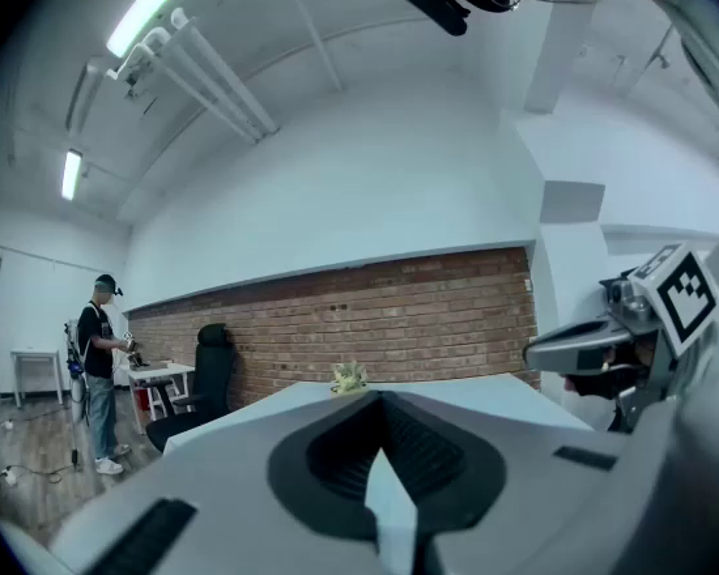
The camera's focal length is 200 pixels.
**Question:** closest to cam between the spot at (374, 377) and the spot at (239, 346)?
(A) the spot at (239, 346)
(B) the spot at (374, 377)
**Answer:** B

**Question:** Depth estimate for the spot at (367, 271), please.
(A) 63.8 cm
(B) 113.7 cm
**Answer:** B

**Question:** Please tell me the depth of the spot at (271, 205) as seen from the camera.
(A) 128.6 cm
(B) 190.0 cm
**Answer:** A

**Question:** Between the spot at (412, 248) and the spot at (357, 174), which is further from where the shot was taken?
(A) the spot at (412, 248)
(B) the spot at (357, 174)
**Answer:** B

